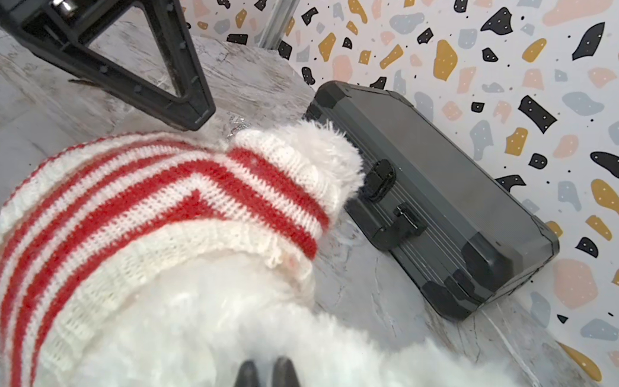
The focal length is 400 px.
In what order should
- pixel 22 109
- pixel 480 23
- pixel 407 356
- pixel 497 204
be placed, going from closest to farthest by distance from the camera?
1. pixel 407 356
2. pixel 22 109
3. pixel 497 204
4. pixel 480 23

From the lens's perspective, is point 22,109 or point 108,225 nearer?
point 108,225

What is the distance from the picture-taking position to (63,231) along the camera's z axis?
12.3 cm

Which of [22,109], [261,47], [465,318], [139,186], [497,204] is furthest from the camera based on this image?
[261,47]

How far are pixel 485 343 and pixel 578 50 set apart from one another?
15.16 inches

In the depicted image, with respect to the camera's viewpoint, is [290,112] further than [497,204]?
Yes

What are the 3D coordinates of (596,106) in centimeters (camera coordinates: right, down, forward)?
(37.5, -11.2, 56.8)

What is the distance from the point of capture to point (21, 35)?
125mm

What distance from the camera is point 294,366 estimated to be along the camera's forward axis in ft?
0.321

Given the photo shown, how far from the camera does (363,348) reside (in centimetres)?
11.0

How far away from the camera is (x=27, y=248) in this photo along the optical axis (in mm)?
122

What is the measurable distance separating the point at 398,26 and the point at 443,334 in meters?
0.495

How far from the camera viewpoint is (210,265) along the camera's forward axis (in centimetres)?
12.3

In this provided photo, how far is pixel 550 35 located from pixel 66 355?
675mm

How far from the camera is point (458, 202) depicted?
0.485 metres

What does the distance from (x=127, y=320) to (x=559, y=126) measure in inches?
25.09

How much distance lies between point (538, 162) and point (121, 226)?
629 millimetres

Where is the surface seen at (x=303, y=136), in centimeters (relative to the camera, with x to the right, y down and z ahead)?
(-0.4, -2.3, 16.8)

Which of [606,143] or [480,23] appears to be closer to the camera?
[606,143]

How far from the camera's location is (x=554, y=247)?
55.4cm

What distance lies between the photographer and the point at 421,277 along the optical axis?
1.613 feet

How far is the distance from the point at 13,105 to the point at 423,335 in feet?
1.549

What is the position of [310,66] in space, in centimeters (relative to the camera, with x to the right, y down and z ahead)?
(-0.3, -26.3, 85.8)
